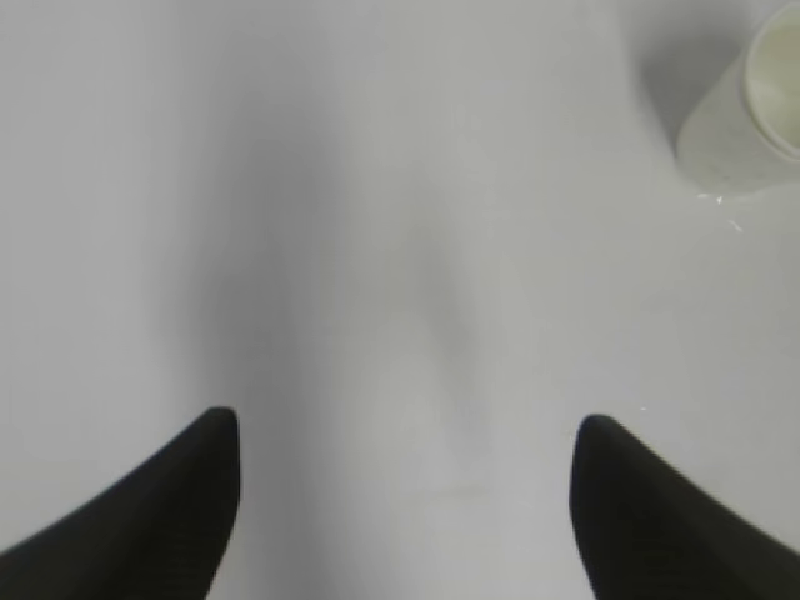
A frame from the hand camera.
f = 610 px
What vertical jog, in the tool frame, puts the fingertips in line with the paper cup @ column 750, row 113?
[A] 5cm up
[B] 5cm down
A
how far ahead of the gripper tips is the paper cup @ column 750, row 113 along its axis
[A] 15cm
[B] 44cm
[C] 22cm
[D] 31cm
A
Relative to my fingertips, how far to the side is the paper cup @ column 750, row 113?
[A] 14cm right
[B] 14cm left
A
